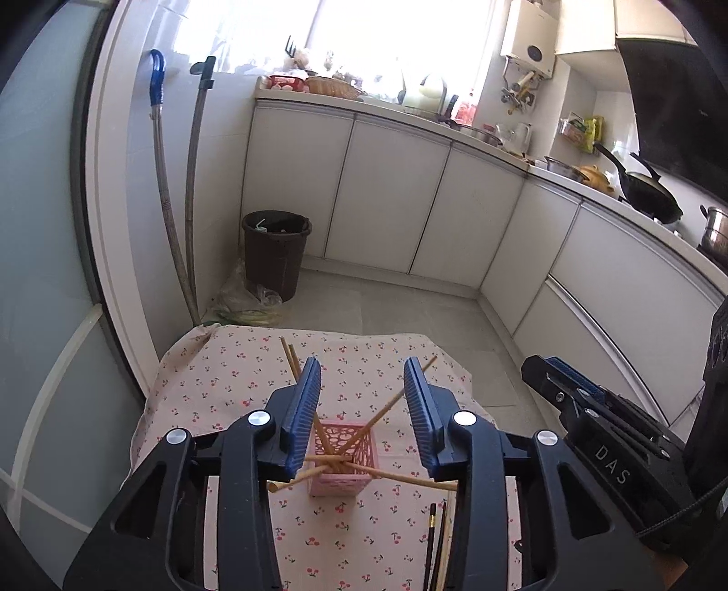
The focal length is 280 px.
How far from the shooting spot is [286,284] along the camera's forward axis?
1.03m

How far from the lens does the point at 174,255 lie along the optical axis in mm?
446

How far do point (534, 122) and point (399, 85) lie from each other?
2.922ft

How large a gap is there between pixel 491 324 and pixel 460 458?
1.38 m

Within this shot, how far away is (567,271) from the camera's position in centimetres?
81.2

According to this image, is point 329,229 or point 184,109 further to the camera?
point 329,229

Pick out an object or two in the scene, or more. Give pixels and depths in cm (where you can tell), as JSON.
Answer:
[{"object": "pink lattice basket", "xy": [341, 472]}, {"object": "cherry-print cloth", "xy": [227, 373], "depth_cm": 44.1}, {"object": "brown waste bin", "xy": [275, 250], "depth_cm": 91.0}]

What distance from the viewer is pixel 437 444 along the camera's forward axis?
0.07 meters

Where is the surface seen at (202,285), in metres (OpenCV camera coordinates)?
(-0.548, -0.038, 0.838)

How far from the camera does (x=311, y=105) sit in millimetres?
880

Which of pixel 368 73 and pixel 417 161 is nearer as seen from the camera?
pixel 417 161

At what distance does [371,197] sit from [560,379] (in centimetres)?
109.0

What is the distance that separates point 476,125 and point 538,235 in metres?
0.89

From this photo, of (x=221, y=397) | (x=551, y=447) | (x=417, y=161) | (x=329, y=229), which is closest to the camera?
(x=551, y=447)

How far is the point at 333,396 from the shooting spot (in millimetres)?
454

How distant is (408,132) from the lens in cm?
96.4

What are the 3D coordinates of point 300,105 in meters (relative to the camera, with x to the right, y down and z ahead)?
(-0.248, -0.738, 0.877)

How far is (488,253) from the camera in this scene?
129.0 cm
